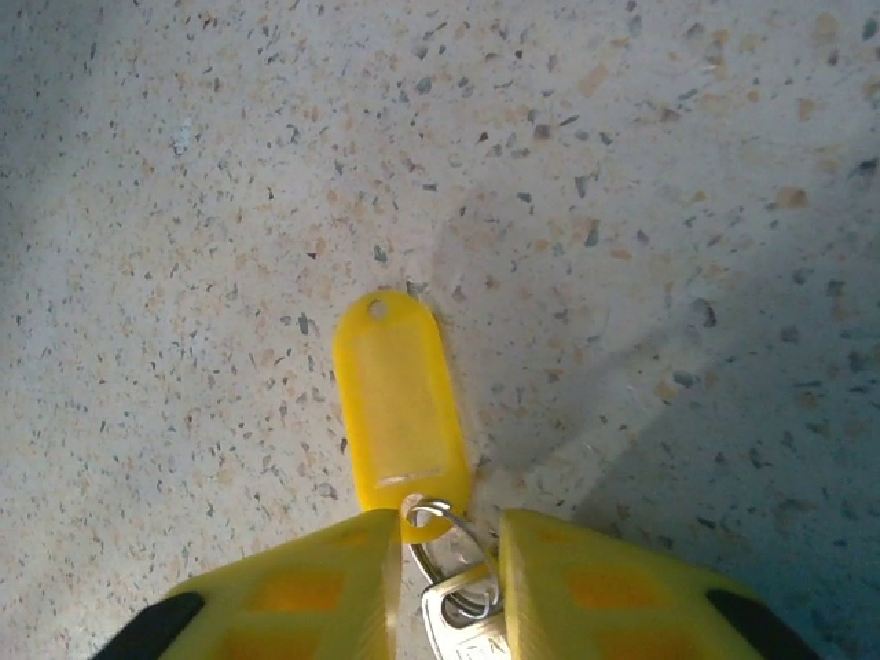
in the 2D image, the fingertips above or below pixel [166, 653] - above
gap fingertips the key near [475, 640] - 2.3 cm
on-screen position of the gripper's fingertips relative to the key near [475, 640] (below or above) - above
